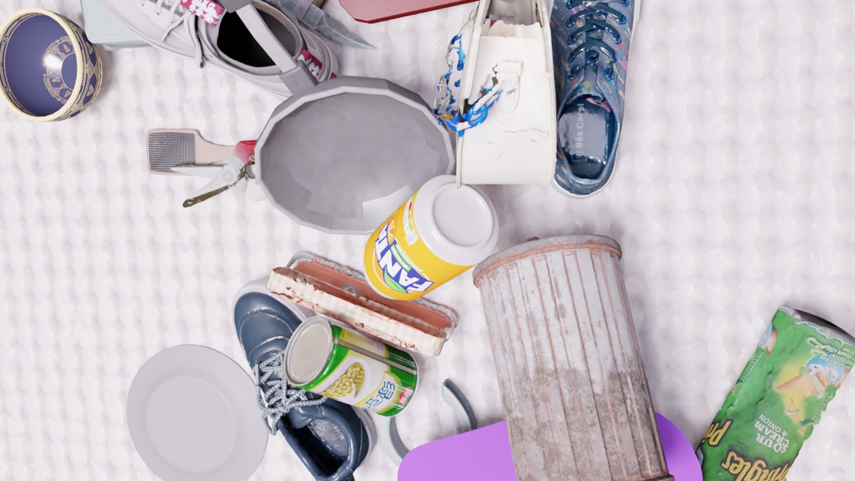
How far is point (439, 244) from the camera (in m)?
0.509
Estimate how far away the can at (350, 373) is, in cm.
58.6
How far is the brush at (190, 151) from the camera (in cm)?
65.5
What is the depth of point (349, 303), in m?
0.586
